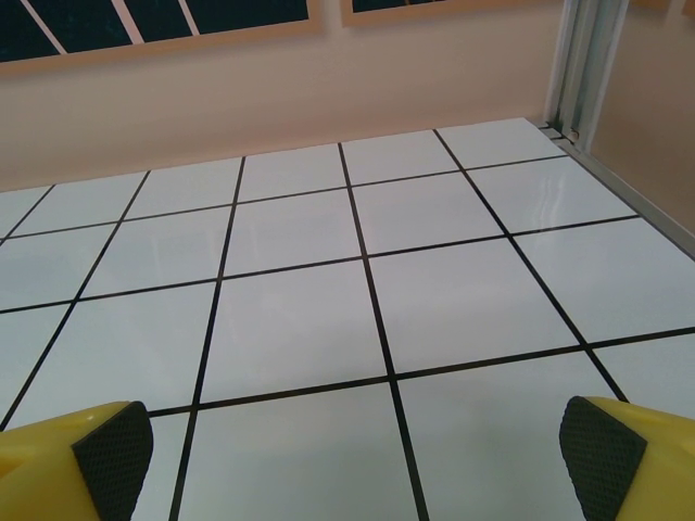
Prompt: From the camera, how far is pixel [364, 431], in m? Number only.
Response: 0.196

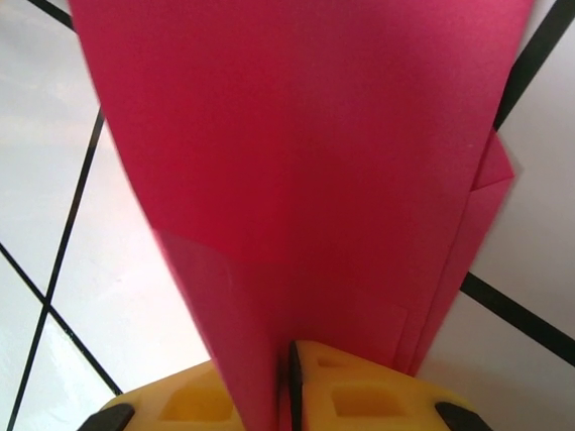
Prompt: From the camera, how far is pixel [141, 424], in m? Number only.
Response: 0.058

